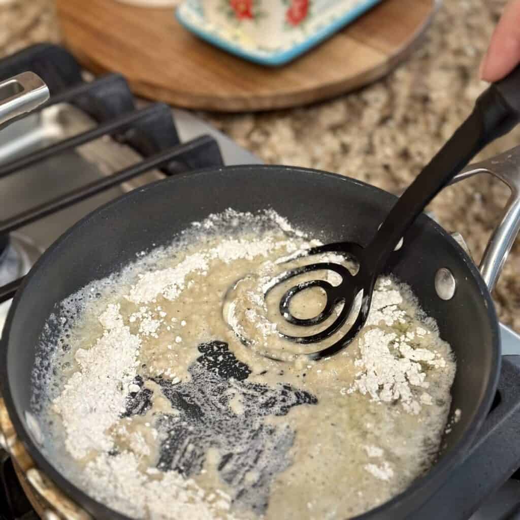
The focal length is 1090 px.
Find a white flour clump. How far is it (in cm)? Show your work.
Position in the image: (98, 386)
Edge pixels: (75, 457), (119, 307)
Size in the image = √((119 - 75)² + (457 - 307)²) = 156 px
True size ≈ 7.9 cm
Distance from the camera = focal length · true size / size in the image = 1090 · 7.9 / 156 = 55.2 cm
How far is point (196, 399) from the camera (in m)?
0.556
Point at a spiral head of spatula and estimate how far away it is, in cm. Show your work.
Position in the image: (332, 305)
Edge pixels: (279, 360), (362, 252)
Size in the image = √((362 - 279)² + (360 - 252)²) = 136 px
True size ≈ 7.4 cm
Distance from the camera = focal length · true size / size in the image = 1090 · 7.4 / 136 = 59.3 cm
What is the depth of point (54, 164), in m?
0.741
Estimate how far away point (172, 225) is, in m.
0.624
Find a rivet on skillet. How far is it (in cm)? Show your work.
Position in the image: (445, 284)
Edge pixels: (443, 267), (447, 299)
Size in the image = √((447 - 443)² + (299 - 267)²) = 32 px
True size ≈ 1.7 cm
Distance from the camera = focal length · true size / size in the image = 1090 · 1.7 / 32 = 57.9 cm
